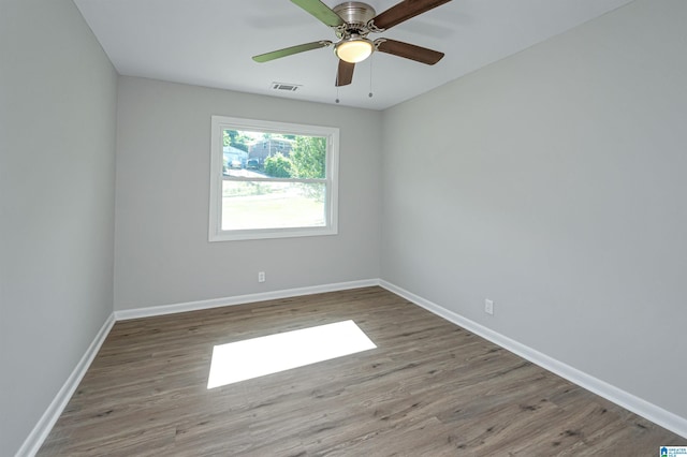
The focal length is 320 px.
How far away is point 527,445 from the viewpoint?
1731 millimetres

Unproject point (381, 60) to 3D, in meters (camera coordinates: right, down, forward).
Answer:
(0.34, -1.49, 2.88)

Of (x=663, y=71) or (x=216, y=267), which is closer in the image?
(x=663, y=71)

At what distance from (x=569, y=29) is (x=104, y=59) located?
3688 millimetres

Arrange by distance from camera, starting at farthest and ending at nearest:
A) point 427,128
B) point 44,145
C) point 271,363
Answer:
point 427,128 > point 271,363 > point 44,145

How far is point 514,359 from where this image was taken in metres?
2.66

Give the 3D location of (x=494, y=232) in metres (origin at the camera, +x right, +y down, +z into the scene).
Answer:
(1.39, 0.03, 2.98)

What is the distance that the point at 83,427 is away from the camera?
1822 mm

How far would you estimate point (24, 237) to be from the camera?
152cm

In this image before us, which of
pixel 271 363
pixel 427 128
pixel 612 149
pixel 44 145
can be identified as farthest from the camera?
pixel 427 128

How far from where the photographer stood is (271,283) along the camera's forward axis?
4098 millimetres

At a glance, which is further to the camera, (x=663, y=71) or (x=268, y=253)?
(x=268, y=253)

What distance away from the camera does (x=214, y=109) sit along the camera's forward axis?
3.67 metres

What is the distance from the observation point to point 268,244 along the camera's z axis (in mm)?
4062

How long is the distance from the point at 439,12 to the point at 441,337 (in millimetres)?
2647

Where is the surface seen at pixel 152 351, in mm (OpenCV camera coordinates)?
(-1615, 1042, 2744)

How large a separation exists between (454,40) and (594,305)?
2.19m

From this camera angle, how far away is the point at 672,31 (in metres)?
1.83

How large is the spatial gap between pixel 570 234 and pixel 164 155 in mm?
3851

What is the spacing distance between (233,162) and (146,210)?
1.07 metres

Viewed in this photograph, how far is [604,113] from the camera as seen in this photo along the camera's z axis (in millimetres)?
2145

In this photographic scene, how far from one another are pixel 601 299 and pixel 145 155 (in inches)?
166

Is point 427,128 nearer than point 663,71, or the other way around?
point 663,71
